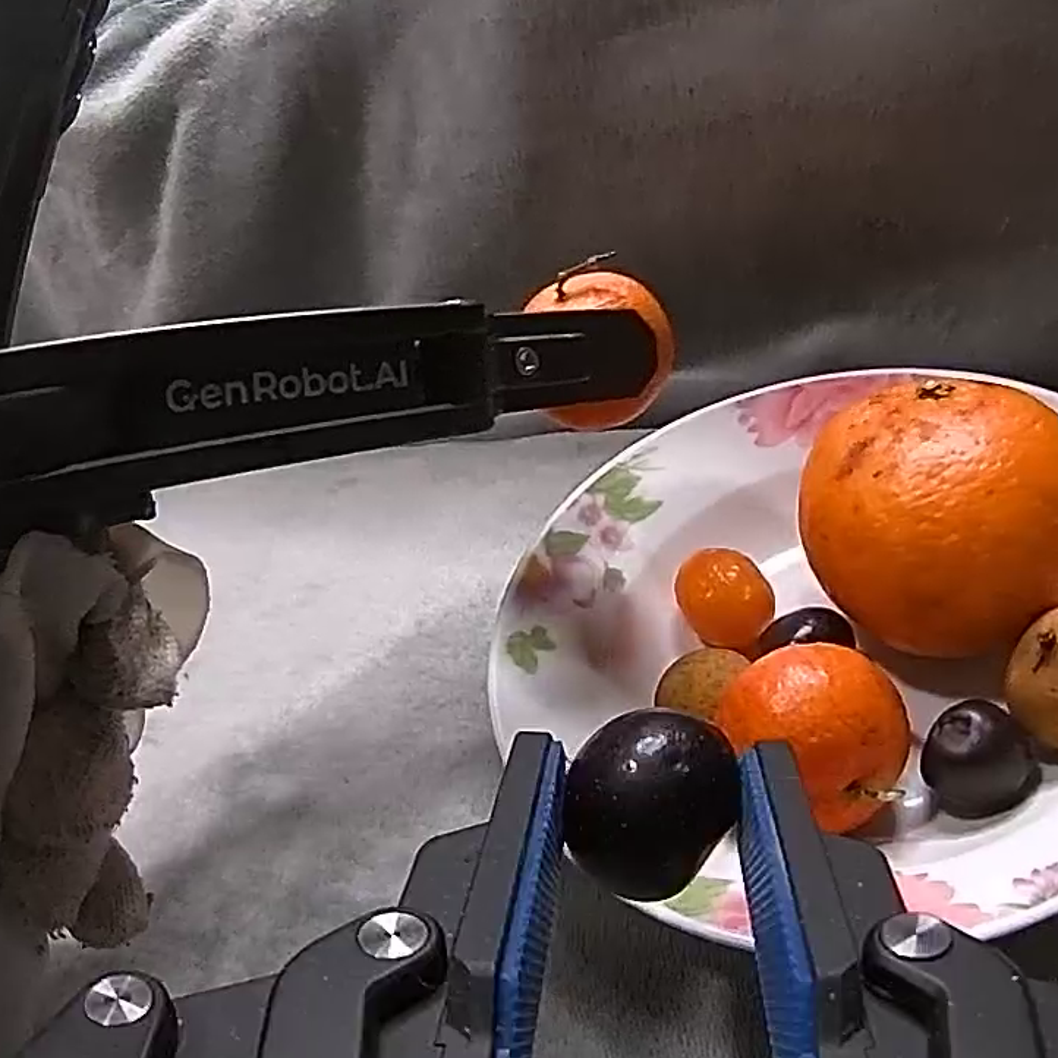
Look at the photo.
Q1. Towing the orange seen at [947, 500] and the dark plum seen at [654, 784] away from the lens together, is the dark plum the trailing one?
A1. Yes

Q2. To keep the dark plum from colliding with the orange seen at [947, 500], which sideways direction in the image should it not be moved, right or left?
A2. Right

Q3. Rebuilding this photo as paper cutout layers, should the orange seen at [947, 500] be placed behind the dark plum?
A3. Yes

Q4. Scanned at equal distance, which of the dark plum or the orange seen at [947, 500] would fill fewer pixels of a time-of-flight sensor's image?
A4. The dark plum

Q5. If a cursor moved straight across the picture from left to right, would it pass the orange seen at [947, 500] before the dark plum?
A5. No

